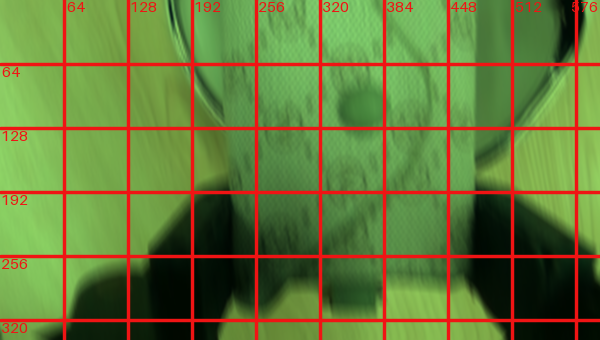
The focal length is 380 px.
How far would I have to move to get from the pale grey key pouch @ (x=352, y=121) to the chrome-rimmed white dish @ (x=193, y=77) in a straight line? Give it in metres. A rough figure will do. 0.07 metres
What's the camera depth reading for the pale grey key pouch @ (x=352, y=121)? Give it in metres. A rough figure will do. 0.08 metres
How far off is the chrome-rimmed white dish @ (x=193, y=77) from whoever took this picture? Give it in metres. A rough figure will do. 0.13 metres
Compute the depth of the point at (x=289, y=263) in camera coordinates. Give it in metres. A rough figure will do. 0.08 metres
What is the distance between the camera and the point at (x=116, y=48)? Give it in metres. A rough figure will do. 0.19 metres
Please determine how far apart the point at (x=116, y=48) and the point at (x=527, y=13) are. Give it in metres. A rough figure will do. 0.17 metres
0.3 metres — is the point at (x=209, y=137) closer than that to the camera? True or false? true
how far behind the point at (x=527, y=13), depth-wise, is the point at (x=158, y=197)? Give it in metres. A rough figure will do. 0.10 metres
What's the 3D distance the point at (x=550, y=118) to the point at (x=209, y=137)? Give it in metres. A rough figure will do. 0.20 metres
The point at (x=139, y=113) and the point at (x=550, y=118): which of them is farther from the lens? the point at (x=550, y=118)
